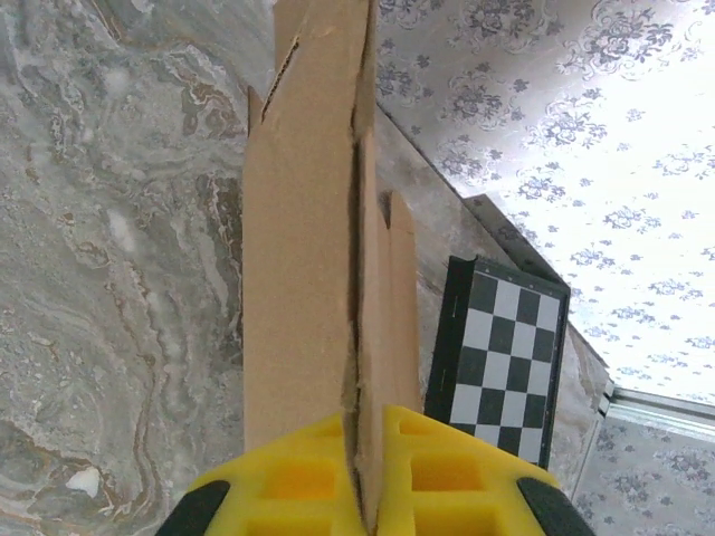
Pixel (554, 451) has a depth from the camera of 61.1 cm.
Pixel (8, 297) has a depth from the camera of 28.5 cm.
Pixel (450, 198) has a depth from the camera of 50.7 cm.
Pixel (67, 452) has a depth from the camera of 30.1 cm.
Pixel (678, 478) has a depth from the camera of 63.8 cm.
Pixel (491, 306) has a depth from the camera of 48.3 cm.
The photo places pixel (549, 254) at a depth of 52.6 cm.
